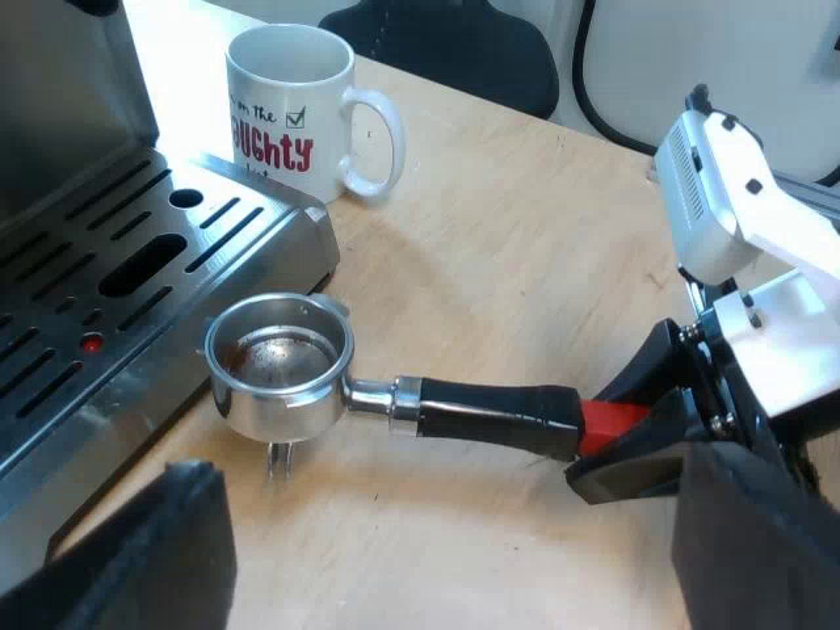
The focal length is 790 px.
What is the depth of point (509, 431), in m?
0.335
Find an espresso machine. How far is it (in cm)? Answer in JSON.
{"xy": [59, 118], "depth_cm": 42.4}
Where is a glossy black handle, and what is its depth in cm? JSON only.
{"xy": [494, 411], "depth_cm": 33.3}
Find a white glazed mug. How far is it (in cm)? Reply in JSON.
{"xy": [292, 112], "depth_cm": 49.0}
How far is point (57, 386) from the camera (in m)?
0.354
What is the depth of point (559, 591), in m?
0.369
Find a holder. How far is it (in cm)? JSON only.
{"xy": [280, 381], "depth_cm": 34.7}
